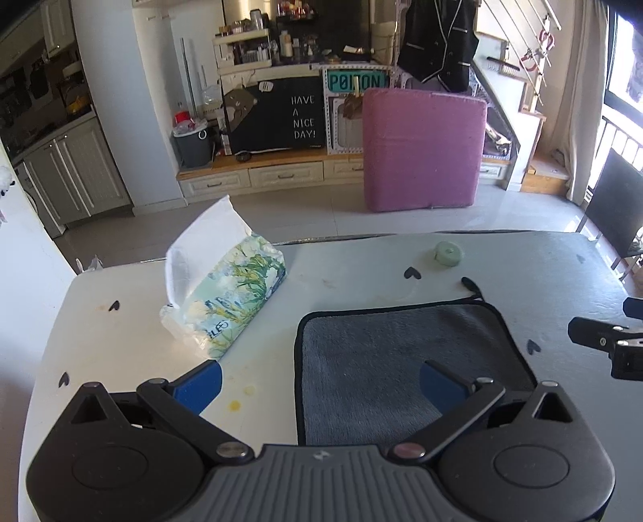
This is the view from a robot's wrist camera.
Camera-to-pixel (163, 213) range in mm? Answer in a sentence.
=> From the viewpoint of this photo, pixel (163, 213) is 1880 mm away.
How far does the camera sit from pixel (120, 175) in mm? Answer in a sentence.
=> In camera coordinates, pixel (120, 175) has a depth of 1631 mm.
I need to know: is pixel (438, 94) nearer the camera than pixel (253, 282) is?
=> No
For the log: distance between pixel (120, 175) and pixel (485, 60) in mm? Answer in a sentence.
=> Going straight from pixel (120, 175) to pixel (485, 60) covers 2484 mm.
